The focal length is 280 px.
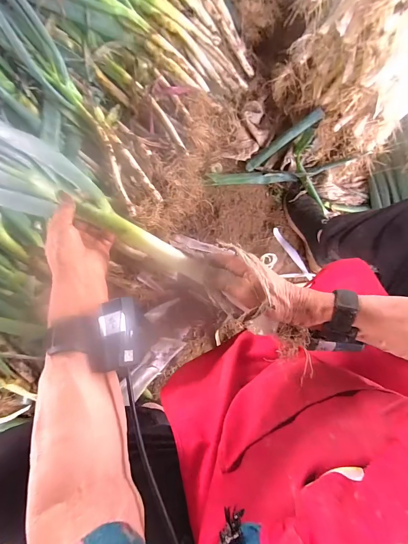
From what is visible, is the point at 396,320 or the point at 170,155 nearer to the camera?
the point at 396,320

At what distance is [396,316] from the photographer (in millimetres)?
292

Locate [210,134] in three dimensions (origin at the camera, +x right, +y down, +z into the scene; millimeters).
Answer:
(18, -396, 809)

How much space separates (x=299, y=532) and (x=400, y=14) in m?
1.003

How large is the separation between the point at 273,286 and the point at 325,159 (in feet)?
2.235

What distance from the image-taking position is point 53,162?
41.0 centimetres

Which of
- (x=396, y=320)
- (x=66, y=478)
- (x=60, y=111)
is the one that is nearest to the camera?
(x=66, y=478)

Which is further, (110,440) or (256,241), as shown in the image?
(256,241)

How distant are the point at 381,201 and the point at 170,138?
0.651 metres

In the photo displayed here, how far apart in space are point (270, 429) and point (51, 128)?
0.784m

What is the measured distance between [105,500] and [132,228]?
0.896 feet

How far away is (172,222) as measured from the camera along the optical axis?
2.622 ft

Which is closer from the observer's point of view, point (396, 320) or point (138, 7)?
point (396, 320)

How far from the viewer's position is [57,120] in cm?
69.7

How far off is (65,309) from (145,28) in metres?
0.819

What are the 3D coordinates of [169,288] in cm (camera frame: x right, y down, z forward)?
(-9.3, 4.5, 75.3)

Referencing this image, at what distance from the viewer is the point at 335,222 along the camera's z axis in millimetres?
690

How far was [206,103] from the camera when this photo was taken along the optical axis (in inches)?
31.54

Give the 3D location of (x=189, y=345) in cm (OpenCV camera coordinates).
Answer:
(-4.0, 20.2, 76.6)

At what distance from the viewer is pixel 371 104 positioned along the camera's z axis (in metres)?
0.742

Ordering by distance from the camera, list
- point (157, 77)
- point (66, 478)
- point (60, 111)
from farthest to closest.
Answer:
point (157, 77) → point (60, 111) → point (66, 478)

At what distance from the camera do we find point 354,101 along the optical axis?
70.3cm

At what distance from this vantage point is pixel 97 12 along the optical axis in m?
0.723
